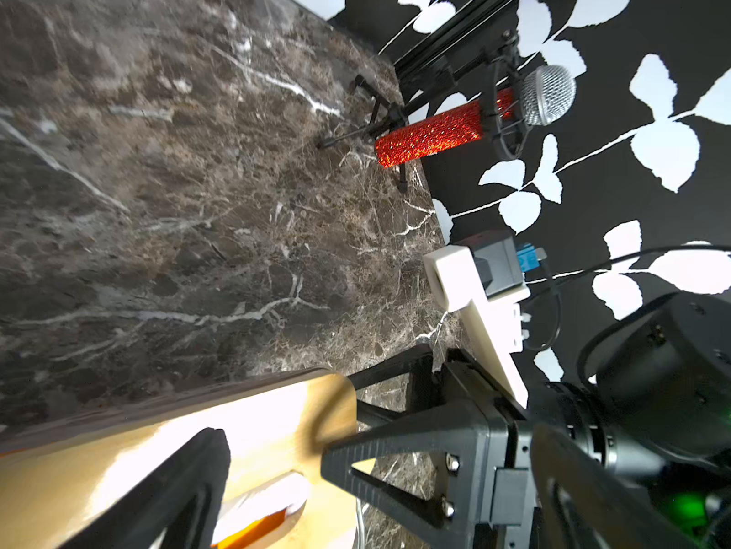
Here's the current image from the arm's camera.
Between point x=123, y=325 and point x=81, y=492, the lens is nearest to point x=81, y=492.
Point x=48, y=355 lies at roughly 0.19 m from the camera.
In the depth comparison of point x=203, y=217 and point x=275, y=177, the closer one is point x=203, y=217.
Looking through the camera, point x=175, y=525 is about 0.08 m away.
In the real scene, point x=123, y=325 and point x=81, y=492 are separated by 0.13 m, point to point.
